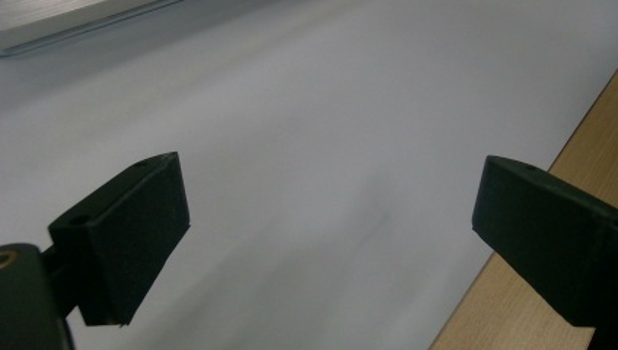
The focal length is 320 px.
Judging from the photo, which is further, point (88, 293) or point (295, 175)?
point (295, 175)

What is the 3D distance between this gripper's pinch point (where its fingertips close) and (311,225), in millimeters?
38

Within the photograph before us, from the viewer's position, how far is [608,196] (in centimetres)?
17.4

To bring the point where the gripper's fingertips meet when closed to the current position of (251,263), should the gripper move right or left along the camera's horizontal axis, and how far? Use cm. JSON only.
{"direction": "left", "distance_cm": 3.4}

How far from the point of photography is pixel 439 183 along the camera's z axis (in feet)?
0.539

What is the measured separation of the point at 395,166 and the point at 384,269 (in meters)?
0.056

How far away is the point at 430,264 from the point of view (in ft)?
0.456

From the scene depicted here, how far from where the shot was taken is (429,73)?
0.701ft

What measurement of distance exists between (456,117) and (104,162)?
0.195 meters

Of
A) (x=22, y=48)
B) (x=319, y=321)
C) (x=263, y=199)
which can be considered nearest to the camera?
(x=319, y=321)

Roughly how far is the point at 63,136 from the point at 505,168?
187mm

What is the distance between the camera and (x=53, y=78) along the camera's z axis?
0.569ft

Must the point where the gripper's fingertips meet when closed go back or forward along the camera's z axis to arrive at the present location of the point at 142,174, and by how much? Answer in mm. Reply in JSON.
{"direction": "back", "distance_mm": 32}

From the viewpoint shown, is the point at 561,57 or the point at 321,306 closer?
the point at 321,306

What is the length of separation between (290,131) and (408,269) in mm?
90

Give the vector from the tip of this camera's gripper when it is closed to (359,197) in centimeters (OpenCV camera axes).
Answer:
(1.4, 0.9, 4.2)

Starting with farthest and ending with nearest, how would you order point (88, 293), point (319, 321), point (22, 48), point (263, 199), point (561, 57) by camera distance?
point (561, 57) → point (22, 48) → point (263, 199) → point (319, 321) → point (88, 293)

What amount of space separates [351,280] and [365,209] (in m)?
0.035

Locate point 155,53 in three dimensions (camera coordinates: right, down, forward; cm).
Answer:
(-9.5, -7.5, 19.3)

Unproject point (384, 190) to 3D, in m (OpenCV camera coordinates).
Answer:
(0.037, 0.007, 0.158)

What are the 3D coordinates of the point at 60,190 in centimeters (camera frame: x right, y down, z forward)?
(-10.9, 0.7, 13.8)

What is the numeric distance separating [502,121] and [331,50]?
119 millimetres

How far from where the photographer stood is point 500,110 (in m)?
0.202

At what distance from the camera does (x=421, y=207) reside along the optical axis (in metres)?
0.155

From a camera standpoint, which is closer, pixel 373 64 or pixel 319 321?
pixel 319 321

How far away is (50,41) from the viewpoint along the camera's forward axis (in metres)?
0.184

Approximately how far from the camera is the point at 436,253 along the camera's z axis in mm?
142
